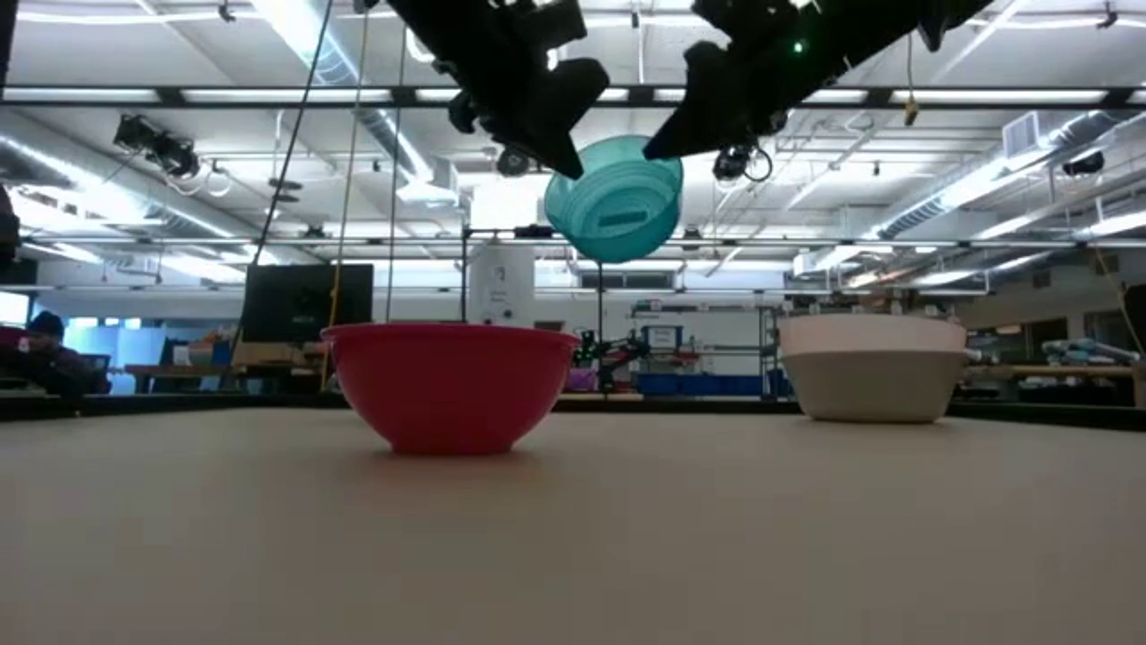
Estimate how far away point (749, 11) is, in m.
0.412
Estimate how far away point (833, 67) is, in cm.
40.8
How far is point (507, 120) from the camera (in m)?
0.486
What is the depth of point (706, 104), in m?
0.381
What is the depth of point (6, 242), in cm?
40.2
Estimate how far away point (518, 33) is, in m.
0.431
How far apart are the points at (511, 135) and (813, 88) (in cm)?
23.5
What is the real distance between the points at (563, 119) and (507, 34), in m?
0.091
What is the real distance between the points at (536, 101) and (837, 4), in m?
0.211
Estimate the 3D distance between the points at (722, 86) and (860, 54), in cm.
11.1
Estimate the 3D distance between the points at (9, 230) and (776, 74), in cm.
54.9
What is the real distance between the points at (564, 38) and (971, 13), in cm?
29.1
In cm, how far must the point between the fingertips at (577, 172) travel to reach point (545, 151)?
5.1
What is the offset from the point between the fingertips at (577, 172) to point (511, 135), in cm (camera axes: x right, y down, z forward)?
-5.6, -2.3, -3.5
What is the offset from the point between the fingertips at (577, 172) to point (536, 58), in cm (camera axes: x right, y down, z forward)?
-3.2, -6.6, -8.1
